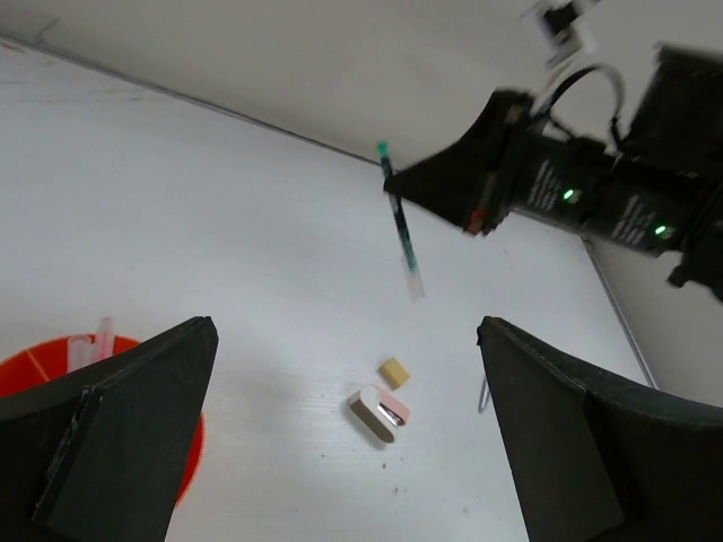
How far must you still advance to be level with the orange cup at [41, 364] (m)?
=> approx. 0.061 m
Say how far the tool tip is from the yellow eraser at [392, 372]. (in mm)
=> approx. 389 mm
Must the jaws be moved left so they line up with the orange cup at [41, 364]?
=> yes
